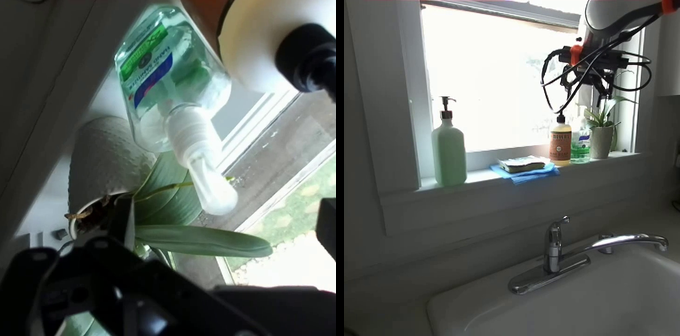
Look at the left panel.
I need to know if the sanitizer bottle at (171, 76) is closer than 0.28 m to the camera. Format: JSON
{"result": true}

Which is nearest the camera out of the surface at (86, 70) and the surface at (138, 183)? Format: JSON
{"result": "surface at (138, 183)"}

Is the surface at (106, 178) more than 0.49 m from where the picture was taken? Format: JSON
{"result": false}

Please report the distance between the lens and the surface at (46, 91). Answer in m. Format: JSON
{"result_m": 0.493}

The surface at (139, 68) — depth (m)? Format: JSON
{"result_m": 0.245}

